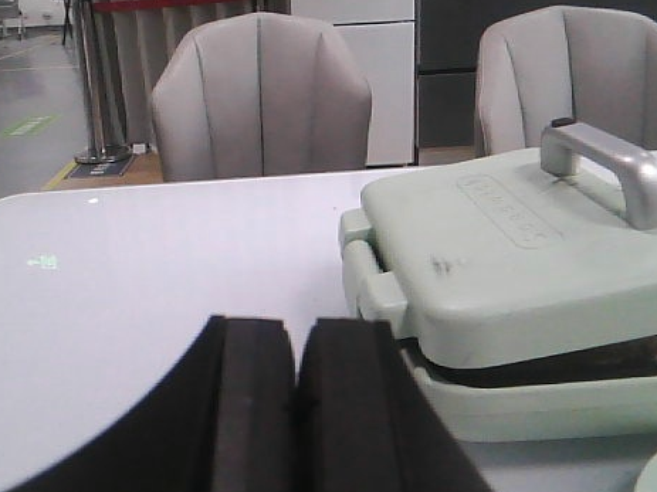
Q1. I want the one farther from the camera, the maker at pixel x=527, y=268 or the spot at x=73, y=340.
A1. It's the spot at x=73, y=340.

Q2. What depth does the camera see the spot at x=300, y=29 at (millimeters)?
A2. 1581mm, roughly.

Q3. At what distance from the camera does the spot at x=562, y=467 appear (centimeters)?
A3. I'd estimate 39.5cm.

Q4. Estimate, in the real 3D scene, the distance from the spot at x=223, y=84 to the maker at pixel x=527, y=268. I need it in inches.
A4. Estimated: 51.0in.

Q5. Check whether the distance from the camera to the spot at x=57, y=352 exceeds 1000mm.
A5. No

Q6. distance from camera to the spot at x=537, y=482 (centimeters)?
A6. I'd estimate 38.4cm.

